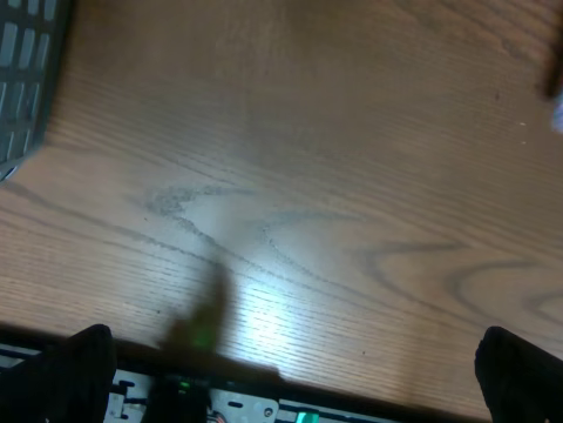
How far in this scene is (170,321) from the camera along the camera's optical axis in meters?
0.391

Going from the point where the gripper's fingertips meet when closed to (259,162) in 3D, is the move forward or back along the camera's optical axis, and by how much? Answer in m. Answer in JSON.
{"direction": "forward", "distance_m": 0.260}

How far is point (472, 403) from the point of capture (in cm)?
43.5

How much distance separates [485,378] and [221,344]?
1.127ft

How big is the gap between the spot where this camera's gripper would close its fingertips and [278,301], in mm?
301

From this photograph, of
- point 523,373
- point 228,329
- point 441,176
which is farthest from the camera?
point 228,329

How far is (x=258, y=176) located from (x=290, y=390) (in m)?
0.235

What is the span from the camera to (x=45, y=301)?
1.241 feet

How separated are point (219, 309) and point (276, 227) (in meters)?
0.104

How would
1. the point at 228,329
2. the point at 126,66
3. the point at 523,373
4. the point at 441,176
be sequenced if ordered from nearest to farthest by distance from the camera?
the point at 523,373
the point at 126,66
the point at 441,176
the point at 228,329

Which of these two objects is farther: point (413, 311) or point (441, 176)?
point (413, 311)

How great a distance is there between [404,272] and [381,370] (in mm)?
118

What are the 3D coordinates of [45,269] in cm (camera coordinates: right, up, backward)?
(-22.7, -5.6, -37.1)

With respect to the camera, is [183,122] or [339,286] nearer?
[183,122]

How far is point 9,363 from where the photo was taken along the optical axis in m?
0.367

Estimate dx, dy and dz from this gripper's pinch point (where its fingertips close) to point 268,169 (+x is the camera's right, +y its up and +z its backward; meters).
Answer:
(-0.014, 0.073, -0.262)

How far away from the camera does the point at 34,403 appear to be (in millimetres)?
68

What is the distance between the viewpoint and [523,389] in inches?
2.99

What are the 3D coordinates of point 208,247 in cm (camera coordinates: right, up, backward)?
(-7.1, -3.5, -37.3)

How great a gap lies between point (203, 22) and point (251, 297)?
0.258 metres

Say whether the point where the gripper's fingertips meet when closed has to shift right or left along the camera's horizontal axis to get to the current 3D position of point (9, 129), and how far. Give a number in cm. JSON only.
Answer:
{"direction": "left", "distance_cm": 19.6}

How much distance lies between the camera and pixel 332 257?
382 mm

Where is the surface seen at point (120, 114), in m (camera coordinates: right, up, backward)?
(-0.142, 0.085, -0.340)

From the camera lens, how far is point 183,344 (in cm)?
39.8

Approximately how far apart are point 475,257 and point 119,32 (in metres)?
0.399

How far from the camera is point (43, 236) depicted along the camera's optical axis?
363mm

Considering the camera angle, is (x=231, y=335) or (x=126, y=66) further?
(x=231, y=335)
